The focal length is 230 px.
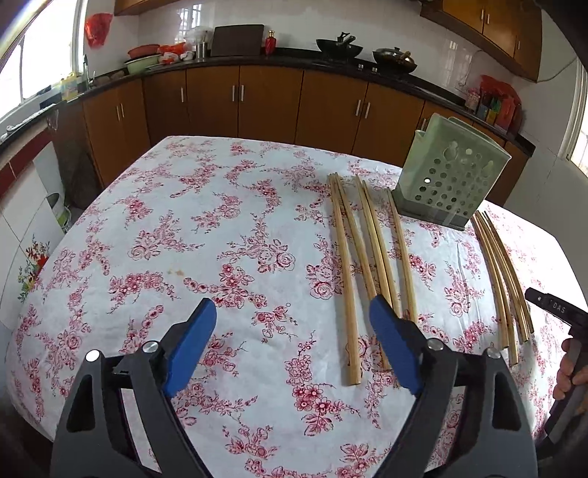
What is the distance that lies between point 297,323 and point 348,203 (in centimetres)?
16.3

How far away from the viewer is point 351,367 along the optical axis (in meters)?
0.141

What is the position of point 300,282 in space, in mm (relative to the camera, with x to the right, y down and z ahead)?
(6, 37, 190)

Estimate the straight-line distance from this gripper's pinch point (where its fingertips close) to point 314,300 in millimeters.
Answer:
54

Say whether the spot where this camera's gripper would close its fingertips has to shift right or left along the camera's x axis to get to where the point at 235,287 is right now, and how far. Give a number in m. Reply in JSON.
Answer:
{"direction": "left", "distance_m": 0.047}

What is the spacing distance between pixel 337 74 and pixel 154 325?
136.7 centimetres

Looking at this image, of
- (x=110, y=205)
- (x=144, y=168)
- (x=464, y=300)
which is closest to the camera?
(x=464, y=300)

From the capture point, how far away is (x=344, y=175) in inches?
12.67

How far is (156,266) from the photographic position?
7.01 inches

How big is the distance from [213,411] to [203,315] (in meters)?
0.078

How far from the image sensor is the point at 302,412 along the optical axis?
117mm

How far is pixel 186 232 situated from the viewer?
0.690 ft

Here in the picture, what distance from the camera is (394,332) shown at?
0.082 meters

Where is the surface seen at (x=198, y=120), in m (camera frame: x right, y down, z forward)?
(-0.642, -0.800, 1.284)

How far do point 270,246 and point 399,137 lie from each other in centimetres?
139.4

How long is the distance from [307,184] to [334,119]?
1.154 meters

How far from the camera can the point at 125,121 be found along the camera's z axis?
1.037 m

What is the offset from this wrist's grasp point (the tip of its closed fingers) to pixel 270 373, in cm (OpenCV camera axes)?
(-1.5, 5.6, 0.4)

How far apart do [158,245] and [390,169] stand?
368mm

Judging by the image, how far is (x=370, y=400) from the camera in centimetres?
12.4

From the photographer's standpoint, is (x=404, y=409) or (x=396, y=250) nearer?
(x=404, y=409)

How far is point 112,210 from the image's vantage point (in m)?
0.216

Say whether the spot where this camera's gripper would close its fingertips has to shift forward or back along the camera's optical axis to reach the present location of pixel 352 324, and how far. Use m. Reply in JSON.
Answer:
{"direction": "forward", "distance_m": 0.032}

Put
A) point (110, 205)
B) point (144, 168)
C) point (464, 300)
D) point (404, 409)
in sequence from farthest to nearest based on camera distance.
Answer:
1. point (144, 168)
2. point (110, 205)
3. point (464, 300)
4. point (404, 409)

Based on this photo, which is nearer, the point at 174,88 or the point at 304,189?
the point at 304,189

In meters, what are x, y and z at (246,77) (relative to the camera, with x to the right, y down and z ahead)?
(-0.275, -0.952, 1.067)

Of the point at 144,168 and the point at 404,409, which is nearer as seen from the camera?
the point at 404,409
